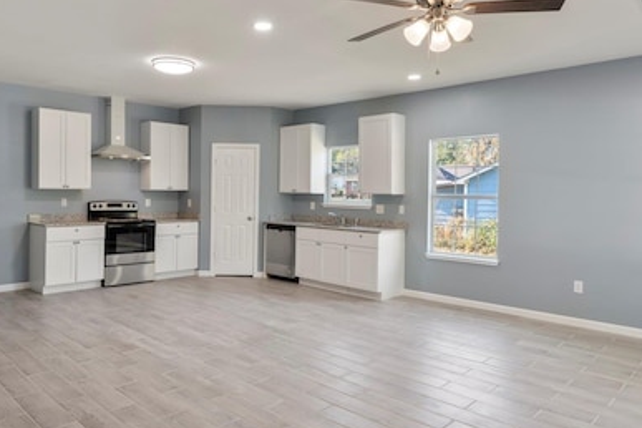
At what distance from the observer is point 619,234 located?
4918 mm

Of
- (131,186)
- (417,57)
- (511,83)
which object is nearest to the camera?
(417,57)

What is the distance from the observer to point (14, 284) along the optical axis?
5963mm

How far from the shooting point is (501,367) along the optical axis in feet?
12.8

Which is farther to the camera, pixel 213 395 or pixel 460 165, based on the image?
pixel 460 165

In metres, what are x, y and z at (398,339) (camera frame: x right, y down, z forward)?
(0.71, 1.16, 4.53)

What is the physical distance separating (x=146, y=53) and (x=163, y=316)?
2723 millimetres

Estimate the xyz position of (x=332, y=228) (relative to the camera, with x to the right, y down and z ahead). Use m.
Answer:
(0.14, 0.19, 6.63)

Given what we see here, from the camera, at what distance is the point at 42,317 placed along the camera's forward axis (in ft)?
15.8

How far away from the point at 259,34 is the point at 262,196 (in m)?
3.81

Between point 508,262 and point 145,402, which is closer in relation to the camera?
point 145,402

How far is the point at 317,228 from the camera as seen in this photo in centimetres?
675

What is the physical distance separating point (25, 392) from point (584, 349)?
177 inches

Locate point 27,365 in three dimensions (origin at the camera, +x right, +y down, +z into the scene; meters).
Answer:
(-2.27, 1.17, 3.53)

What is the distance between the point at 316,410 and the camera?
304 cm

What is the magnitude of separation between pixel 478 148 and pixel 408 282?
1.94 metres

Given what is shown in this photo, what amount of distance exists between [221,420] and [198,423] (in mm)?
138

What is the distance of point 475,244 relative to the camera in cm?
595

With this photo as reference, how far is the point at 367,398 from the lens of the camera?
324 centimetres

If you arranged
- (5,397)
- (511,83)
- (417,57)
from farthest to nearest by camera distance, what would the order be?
1. (511,83)
2. (417,57)
3. (5,397)

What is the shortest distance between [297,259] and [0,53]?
4.43 metres

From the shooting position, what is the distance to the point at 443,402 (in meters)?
3.23

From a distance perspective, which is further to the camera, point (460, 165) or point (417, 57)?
point (460, 165)
